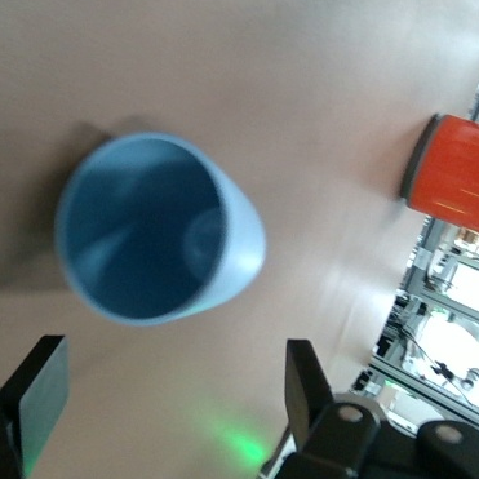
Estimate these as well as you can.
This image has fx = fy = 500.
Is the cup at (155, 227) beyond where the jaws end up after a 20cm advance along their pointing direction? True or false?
False.
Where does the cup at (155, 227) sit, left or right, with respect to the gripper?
left
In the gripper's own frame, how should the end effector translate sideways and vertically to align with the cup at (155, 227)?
Left by 1.9cm / up by 3.0cm.
